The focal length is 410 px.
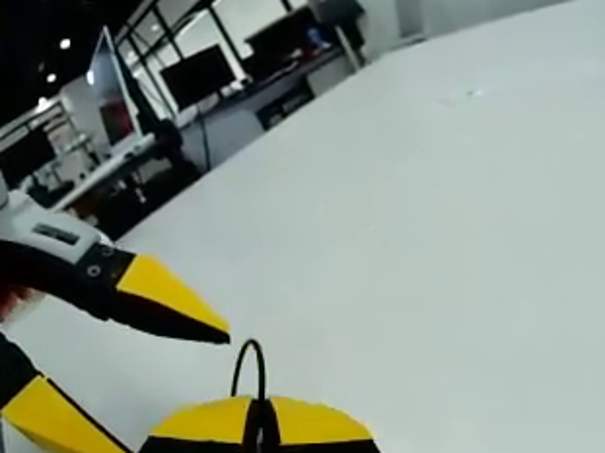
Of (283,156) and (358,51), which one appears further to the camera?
(358,51)

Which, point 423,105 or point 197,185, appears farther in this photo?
point 197,185

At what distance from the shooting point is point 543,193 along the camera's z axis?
0.23 m

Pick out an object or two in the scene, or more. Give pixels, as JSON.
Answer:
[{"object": "black rubber ring", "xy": [248, 370]}]

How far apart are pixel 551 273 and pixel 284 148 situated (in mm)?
506

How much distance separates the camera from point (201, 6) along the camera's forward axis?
332.2cm

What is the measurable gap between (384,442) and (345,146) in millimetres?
406

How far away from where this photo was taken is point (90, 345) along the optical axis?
13.11 inches

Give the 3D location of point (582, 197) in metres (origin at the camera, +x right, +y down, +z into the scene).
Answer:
(0.170, -0.014, 0.207)

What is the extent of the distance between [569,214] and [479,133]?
172 millimetres

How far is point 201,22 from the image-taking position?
11.222 ft

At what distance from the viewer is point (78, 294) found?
0.488ft

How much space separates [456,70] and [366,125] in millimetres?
197

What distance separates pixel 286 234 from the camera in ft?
1.18

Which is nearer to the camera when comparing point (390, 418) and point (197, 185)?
point (390, 418)

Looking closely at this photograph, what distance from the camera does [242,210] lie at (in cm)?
47.4

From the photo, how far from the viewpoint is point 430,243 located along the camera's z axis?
0.821 feet

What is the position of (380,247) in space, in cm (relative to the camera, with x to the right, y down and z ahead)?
(5.3, 1.5, 27.5)
